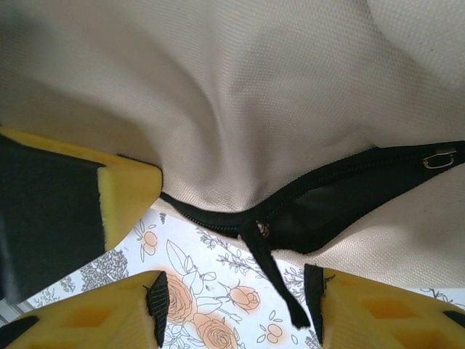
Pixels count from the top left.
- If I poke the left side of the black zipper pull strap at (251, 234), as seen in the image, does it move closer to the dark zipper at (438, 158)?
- Yes
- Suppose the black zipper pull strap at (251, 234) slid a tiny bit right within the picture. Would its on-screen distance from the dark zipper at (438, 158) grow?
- No
